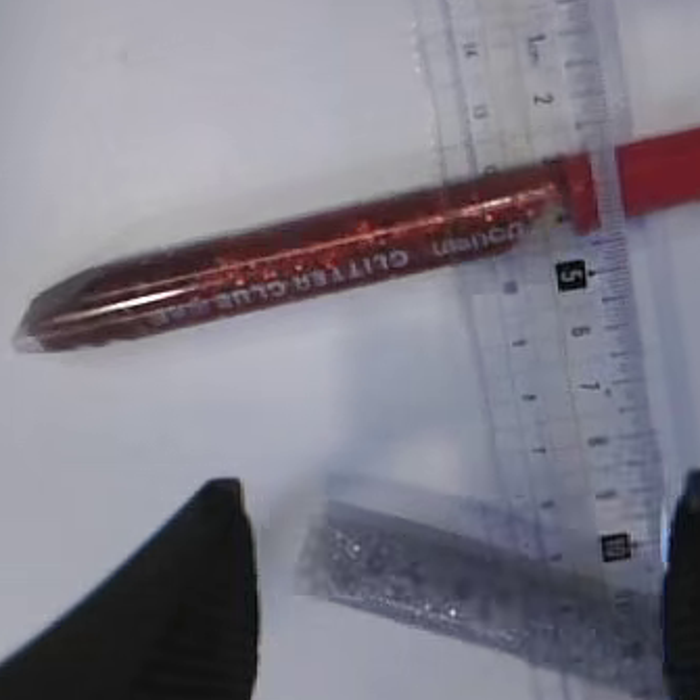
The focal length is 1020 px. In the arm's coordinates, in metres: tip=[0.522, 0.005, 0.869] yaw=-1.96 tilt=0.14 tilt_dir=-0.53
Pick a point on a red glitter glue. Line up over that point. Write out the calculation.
Red glitter glue: pixel (387, 239)
Where the gripper would land: (440, 307)
Error right in the image ≈ -0.009 m
Error up in the image ≈ 0.017 m
Image right, in the arm's axes = (cos(yaw), sin(yaw)) = (cos(-1.96), sin(-1.96)) = (-0.379, -0.925)
Image up, in the arm's axes = (-sin(yaw), cos(yaw)) = (0.925, -0.379)
Move = error right × image right + error up × image up = -0.009 × (-0.379, -0.925) + 0.017 × (0.925, -0.379) = (0.019, 0.002) m
Target = tip + move = (0.522, 0.005) + (0.019, 0.002) = (0.541, 0.007) m
Length of the move = √(0.019² + 0.002²) = 0.019 m
Lined up already (within 0.02 m)? 0.019 < 0.02, so yes
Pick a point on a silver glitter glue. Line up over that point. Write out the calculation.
Silver glitter glue: pixel (473, 590)
Where the gripper would land: (440, 307)
Error right in the image ≈ 0.005 m
Error up in the image ≈ -0.050 m
Image right, in the arm's axes = (cos(yaw), sin(yaw)) = (cos(-1.96), sin(-1.96)) = (-0.379, -0.925)
Image up, in the arm's axes = (-sin(yaw), cos(yaw)) = (0.925, -0.379)
Move = error right × image right + error up × image up = 0.005 × (-0.379, -0.925) + (-0.050) × (0.925, -0.379) = (-0.048, 0.014) m
Target = tip + move = (0.522, 0.005) + (-0.048, 0.014) = (0.474, 0.019) m
Length of the move = √((-0.048)² + 0.014²) = 0.050 m
Lined up already (within 0.02 m)? 0.050 ≥ 0.02, so no
